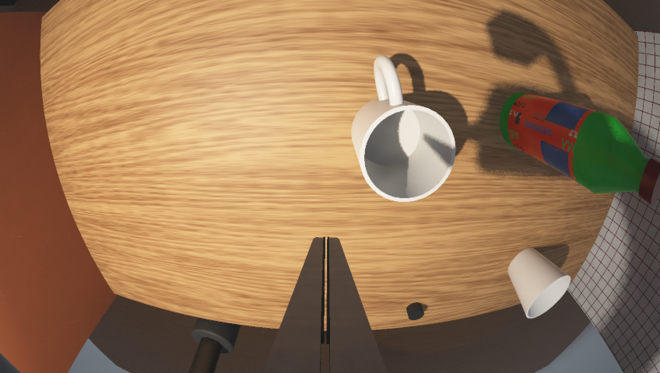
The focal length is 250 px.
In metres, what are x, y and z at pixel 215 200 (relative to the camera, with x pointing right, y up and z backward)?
(-0.133, -0.016, -0.264)

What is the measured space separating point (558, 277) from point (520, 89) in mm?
254

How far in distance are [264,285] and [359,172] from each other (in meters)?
0.21

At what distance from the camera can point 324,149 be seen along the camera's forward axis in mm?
240

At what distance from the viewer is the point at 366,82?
21.2 centimetres

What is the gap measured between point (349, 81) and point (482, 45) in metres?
0.15

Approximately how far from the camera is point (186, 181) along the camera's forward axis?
254mm

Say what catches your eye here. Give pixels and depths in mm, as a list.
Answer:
- bottle (580, 144): 114 mm
- cup (535, 280): 244 mm
- cap (415, 311): 323 mm
- mug (401, 141): 231 mm

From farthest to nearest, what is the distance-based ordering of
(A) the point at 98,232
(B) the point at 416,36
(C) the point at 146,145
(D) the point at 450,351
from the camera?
(D) the point at 450,351
(A) the point at 98,232
(C) the point at 146,145
(B) the point at 416,36

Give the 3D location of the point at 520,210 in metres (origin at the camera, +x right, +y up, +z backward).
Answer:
(0.263, -0.033, -0.269)

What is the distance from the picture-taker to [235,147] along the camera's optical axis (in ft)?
0.78

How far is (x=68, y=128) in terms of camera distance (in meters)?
0.22

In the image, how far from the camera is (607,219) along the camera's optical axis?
0.913ft

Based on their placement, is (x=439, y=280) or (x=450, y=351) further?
(x=450, y=351)

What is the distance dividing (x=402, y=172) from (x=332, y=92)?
0.10 m

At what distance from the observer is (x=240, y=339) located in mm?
1525

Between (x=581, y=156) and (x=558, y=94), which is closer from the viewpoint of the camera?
(x=581, y=156)

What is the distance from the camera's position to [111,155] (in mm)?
238
